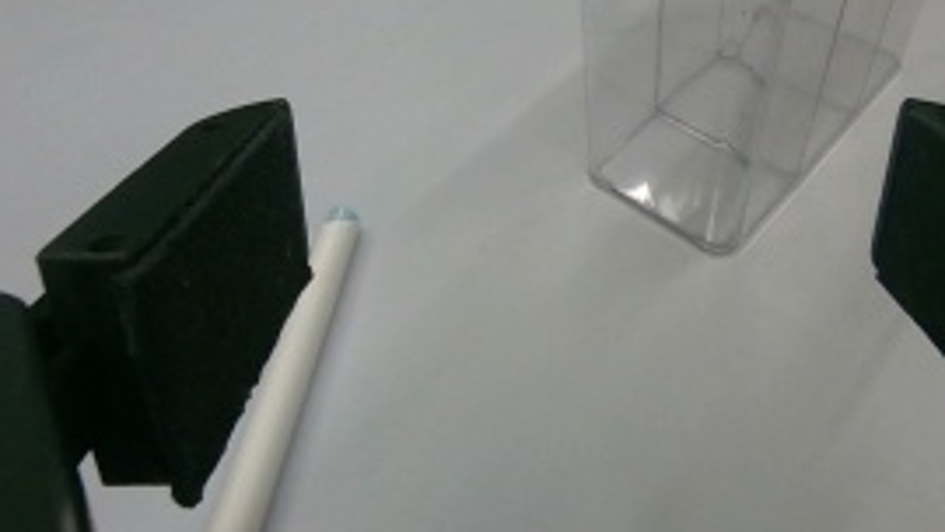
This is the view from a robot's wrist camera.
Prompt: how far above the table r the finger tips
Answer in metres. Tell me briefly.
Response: The fingertips are 0.123 meters off the table.

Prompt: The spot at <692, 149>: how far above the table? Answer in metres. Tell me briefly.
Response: Relative to the table, the height of the spot at <692, 149> is 0.040 meters.

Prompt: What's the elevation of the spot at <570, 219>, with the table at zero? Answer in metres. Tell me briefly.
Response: Measured up from the table, the spot at <570, 219> is at 0.000 meters.

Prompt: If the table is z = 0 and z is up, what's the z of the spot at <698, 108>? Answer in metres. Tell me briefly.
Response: Relative to the table, the height of the spot at <698, 108> is 0.056 meters.

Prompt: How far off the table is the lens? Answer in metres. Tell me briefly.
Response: The lens's height over the table is 0.199 meters.

